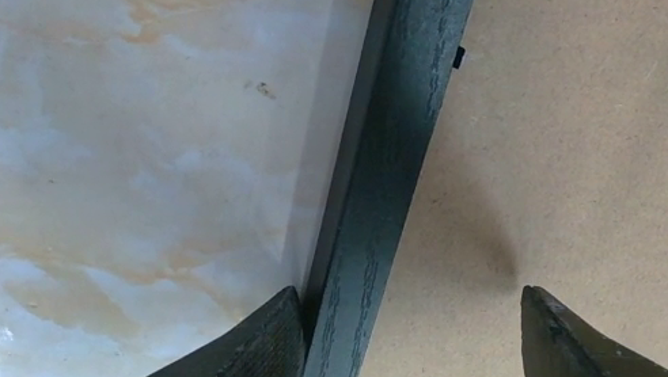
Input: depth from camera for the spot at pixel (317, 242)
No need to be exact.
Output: It's about 15 centimeters away.
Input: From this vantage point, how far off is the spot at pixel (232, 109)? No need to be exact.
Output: About 13 centimeters from the camera.
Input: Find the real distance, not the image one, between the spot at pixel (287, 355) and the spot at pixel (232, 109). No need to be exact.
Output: My estimate is 5 centimeters.
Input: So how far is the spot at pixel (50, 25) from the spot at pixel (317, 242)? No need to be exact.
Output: Somewhere around 7 centimeters.
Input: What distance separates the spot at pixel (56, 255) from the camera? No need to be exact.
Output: It's 14 centimeters away.
